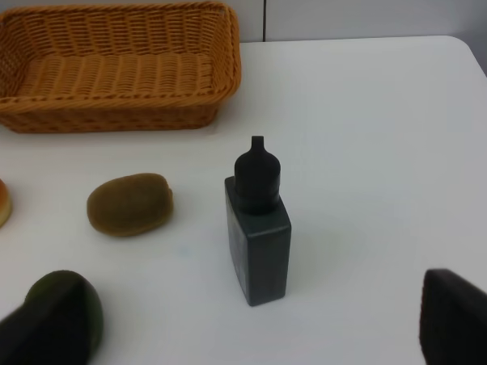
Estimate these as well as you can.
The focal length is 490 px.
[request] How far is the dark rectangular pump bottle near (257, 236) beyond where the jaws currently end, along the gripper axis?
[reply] 0.19 m
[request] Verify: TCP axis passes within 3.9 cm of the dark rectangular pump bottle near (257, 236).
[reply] no
